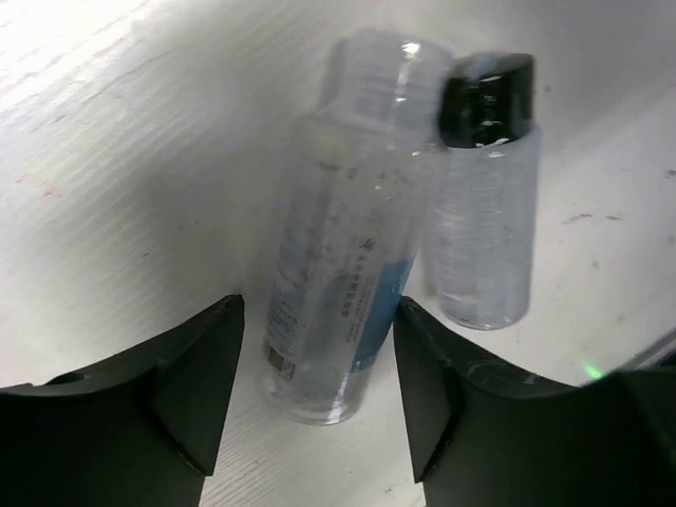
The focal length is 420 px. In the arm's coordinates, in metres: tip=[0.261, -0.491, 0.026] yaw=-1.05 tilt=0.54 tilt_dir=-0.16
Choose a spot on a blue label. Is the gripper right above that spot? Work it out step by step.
Blue label: at (379, 314)
Going straight down, the gripper lands at: (315, 304)
Error right in the image ~ 0.015 m
Error up in the image ~ 0.006 m, after correcting for the viewing angle (in raw pixels, the point is below the landing spot)
Image right, in the arm's axes = (cos(yaw), sin(yaw)) = (cos(-1.05), sin(-1.05)) = (0.498, -0.867)
Image up, in the arm's axes = (-sin(yaw), cos(yaw)) = (0.867, 0.498)
Move = error right * image right + error up * image up = 0.015 * (0.498, -0.867) + 0.006 * (0.867, 0.498) = (0.013, -0.010) m
New position = tip + move = (0.261, -0.491) + (0.013, -0.010) = (0.274, -0.501) m
Distance to move = sqrt(0.013**2 + (-0.010)**2) = 0.016 m
Lined up (within 0.02 m)? 0.016 < 0.02, so yes
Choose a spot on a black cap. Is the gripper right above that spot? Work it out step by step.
Black cap: at (487, 102)
Going straight down, the gripper lands at: (315, 304)
Error right in the image ~ 0.043 m
Error up in the image ~ 0.070 m
Image right, in the arm's axes = (cos(yaw), sin(yaw)) = (cos(-1.05), sin(-1.05)) = (0.498, -0.867)
Image up, in the arm's axes = (-sin(yaw), cos(yaw)) = (0.867, 0.498)
Move = error right * image right + error up * image up = 0.043 * (0.498, -0.867) + 0.070 * (0.867, 0.498) = (0.082, -0.002) m
New position = tip + move = (0.261, -0.491) + (0.082, -0.002) = (0.343, -0.493) m
Distance to move = sqrt(0.082**2 + (-0.002)**2) = 0.082 m
Lined up (within 0.02 m)? 0.082 >= 0.02, so no
